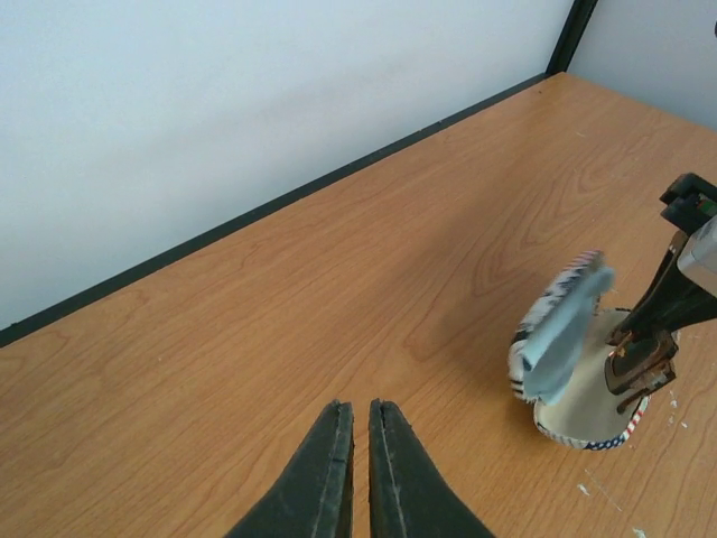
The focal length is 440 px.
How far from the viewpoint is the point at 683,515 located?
0.275 meters

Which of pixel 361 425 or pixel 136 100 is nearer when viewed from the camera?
pixel 361 425

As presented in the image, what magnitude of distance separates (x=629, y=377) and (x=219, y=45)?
369 mm

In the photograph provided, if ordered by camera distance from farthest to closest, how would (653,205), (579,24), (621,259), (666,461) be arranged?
(579,24) > (653,205) > (621,259) > (666,461)

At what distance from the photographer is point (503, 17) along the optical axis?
2.028ft

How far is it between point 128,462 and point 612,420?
0.966ft

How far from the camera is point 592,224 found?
48.0 cm

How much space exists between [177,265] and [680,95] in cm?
83.7

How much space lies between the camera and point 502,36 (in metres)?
0.646

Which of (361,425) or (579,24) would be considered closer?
(361,425)

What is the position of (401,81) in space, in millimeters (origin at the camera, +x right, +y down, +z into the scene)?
(57, -230, 531)

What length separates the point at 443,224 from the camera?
0.452 meters

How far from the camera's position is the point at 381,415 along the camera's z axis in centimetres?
8.4

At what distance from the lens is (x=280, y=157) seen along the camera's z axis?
45.6cm

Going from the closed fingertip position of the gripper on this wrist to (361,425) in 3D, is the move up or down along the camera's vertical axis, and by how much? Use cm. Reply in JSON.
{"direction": "down", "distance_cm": 6.9}

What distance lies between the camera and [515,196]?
502 mm

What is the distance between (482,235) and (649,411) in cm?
20.7

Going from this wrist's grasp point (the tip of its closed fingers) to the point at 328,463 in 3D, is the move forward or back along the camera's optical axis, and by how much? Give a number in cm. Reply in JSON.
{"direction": "back", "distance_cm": 2.8}

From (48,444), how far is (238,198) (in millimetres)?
263

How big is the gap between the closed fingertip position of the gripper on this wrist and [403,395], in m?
0.227

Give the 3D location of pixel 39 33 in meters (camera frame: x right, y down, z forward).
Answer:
(-0.184, -0.138, 0.253)

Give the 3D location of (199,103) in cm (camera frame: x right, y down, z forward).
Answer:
(-12.6, -13.5, 35.3)

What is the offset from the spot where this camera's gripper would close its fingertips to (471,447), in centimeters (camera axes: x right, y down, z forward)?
(7.6, 8.4, 19.6)

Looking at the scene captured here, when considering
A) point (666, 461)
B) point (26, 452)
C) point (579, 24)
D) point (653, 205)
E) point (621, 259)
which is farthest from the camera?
point (579, 24)

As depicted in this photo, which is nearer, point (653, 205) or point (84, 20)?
point (84, 20)

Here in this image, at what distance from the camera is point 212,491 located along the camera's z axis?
257 mm

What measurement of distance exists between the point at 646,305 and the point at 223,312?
30.0 cm
